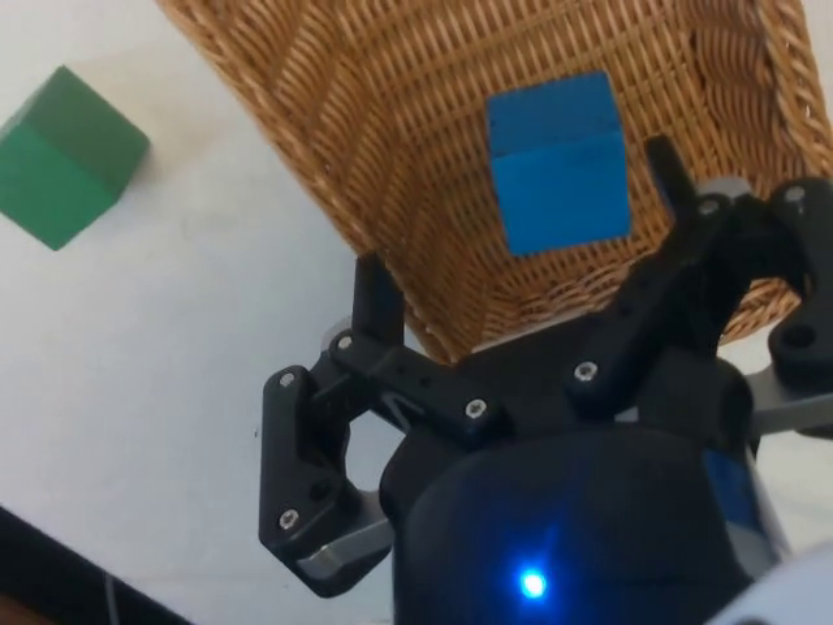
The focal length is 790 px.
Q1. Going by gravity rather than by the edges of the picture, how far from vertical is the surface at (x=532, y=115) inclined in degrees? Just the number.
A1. 1

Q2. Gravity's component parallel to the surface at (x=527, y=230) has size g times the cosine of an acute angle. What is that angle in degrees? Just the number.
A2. 88

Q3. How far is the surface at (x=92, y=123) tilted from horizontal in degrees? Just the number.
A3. 88

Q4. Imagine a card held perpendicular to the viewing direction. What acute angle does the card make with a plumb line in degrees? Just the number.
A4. 46

